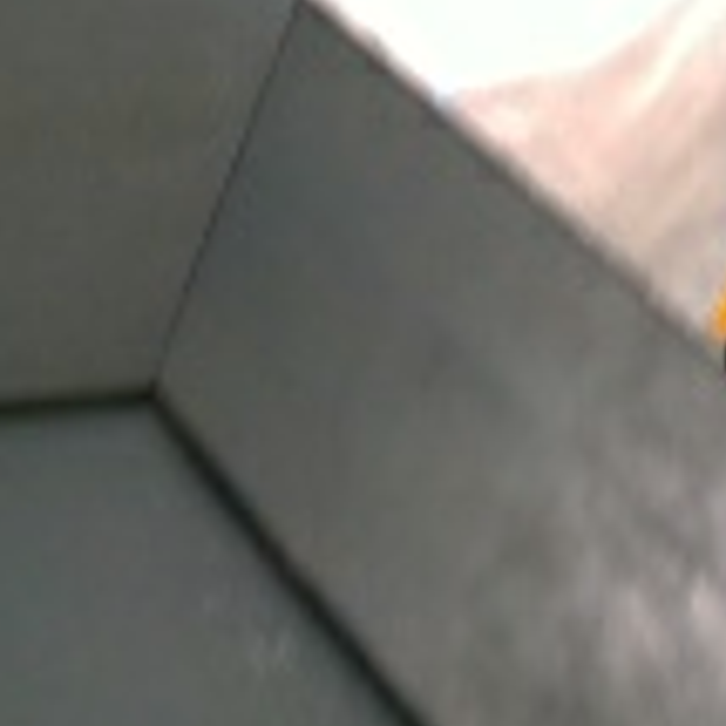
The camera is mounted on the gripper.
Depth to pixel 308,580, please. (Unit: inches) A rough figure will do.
19 in from the camera.
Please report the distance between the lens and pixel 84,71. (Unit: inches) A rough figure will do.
I'd estimate 21 in.
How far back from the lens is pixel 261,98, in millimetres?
Close to 623 mm.
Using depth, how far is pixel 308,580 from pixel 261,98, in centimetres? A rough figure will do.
Roughly 24 cm in a straight line.
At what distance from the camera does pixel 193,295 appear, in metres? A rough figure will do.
0.56 m.
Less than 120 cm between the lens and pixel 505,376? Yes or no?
yes
